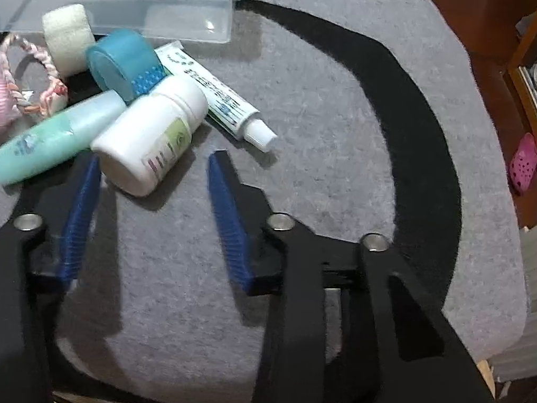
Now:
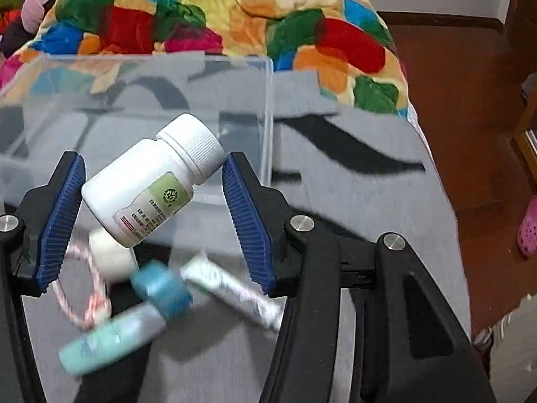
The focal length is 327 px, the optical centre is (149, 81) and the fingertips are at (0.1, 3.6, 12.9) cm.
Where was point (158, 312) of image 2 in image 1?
[119, 101]
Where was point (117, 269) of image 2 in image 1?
[74, 47]
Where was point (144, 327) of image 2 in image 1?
[99, 120]
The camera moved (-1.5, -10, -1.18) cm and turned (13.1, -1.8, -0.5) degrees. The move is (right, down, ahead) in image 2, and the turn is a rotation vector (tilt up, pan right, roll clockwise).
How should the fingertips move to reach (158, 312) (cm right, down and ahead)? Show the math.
Same point in image 1: (119, 101)
Lens distortion: too large to triangulate
Depth by eye ≈ 16.2 cm
Right of the camera ≈ 0.5 cm
Down from the camera ≈ 14.0 cm
Offset = (right, down, depth) − fingertips = (0.5, 14.0, 16.2) − (0.1, 3.6, 12.9) = (0.4, 10.4, 3.3) cm
Would the fingertips close on that exact spot? no
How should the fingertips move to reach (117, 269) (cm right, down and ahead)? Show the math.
Same point in image 1: (74, 47)
Lens distortion: too large to triangulate
Depth by eye ≈ 18.0 cm
Right of the camera ≈ -2.0 cm
Down from the camera ≈ 11.8 cm
Offset = (right, down, depth) − fingertips = (-2.0, 11.8, 18.0) − (0.1, 3.6, 12.9) = (-2.1, 8.2, 5.1) cm
Would the fingertips close on that exact spot? no
